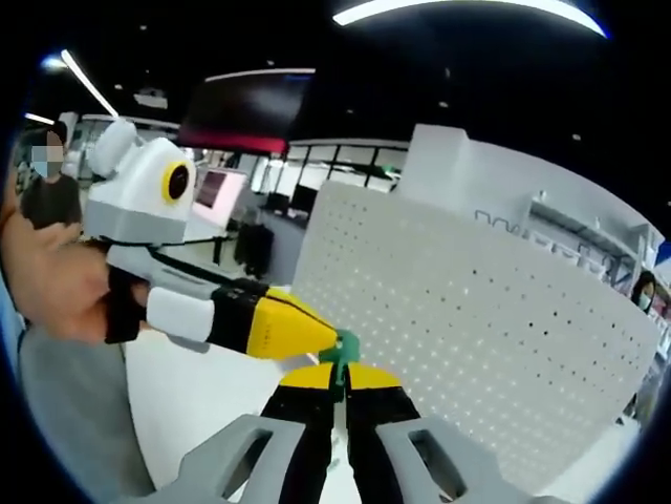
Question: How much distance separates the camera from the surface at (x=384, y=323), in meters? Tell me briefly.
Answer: From the lens, the surface at (x=384, y=323) is about 0.338 m away.

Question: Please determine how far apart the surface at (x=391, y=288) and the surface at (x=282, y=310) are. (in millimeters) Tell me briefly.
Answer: Taking depth into account, the surface at (x=391, y=288) and the surface at (x=282, y=310) are 256 mm apart.

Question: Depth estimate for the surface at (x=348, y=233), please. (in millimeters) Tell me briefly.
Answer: From the viewpoint of this photo, the surface at (x=348, y=233) is 398 mm away.

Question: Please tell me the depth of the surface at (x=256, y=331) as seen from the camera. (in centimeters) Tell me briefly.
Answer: In this image, the depth of the surface at (x=256, y=331) is roughly 9.4 cm.

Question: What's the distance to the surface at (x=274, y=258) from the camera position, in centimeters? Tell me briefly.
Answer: The distance from the camera to the surface at (x=274, y=258) is 258.0 cm.

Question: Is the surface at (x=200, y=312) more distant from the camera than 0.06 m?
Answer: Yes

